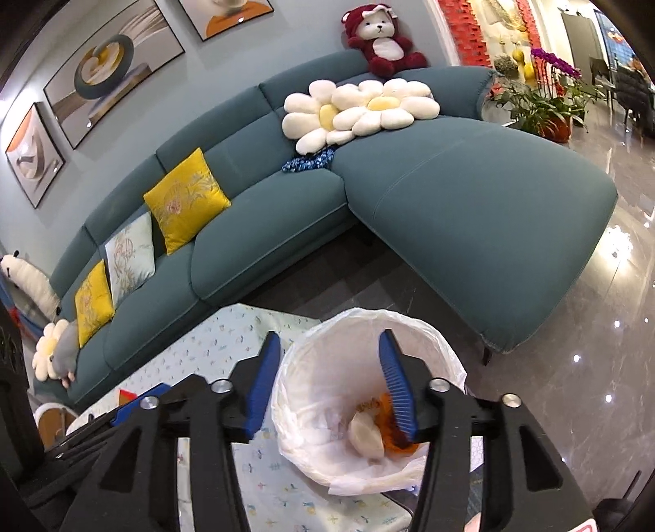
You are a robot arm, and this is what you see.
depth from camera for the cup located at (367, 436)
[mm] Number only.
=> 356
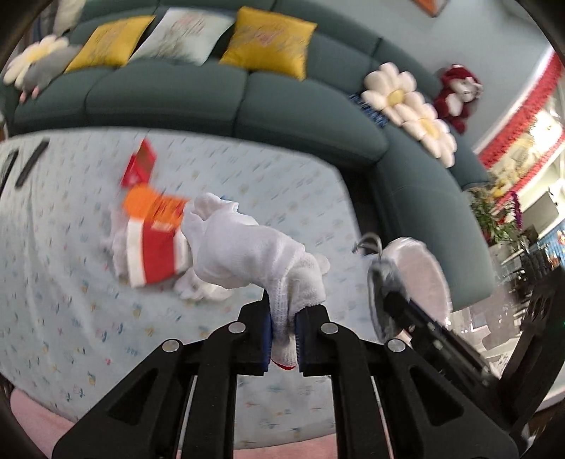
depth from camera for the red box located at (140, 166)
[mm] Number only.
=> 303
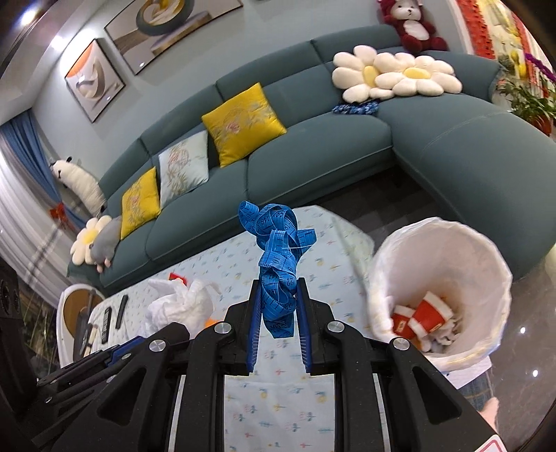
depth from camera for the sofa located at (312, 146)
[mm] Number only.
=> 886
